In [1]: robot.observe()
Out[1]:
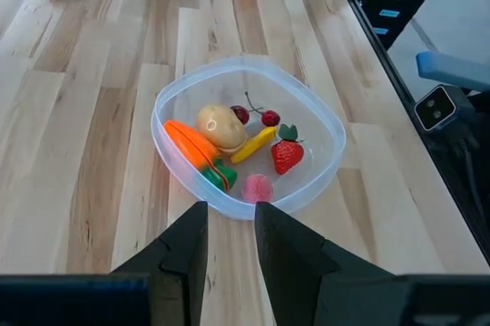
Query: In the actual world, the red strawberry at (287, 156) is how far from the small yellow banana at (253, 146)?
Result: 3.7 centimetres.
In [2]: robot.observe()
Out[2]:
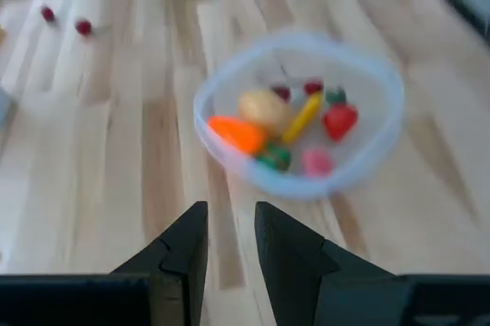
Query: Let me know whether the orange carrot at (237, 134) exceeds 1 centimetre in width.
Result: Yes.
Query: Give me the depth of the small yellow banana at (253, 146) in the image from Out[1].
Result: 31.3 centimetres.
